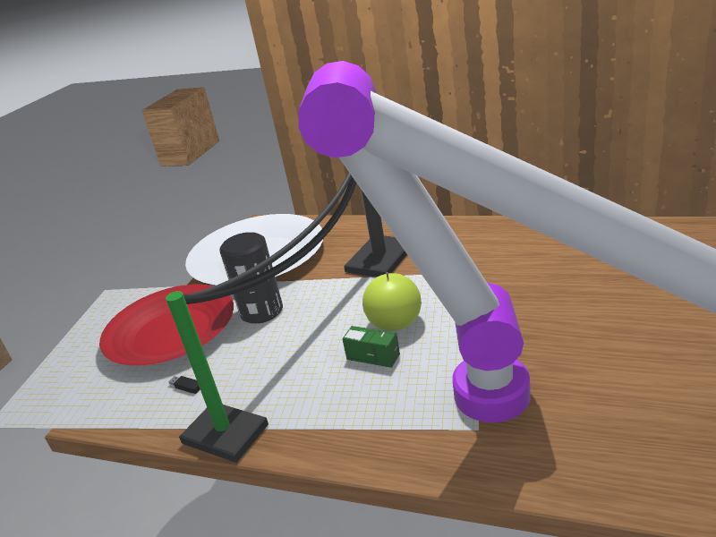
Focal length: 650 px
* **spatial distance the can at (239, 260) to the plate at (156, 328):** 194 mm.
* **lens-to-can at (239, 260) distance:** 893 mm.
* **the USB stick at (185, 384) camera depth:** 844 mm.
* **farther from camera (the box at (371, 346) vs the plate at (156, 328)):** The plate.
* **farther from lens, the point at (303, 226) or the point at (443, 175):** The point at (303, 226).
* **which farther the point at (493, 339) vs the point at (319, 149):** The point at (493, 339).
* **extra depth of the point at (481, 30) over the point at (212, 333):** 226 mm.
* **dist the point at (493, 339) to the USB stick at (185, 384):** 414 mm.
